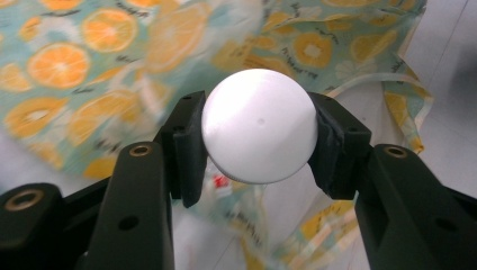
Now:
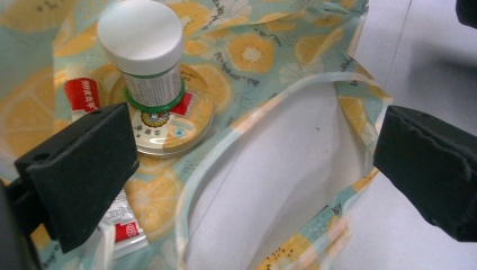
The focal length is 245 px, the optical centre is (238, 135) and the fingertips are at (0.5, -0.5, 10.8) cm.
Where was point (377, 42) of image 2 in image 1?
[426, 43]
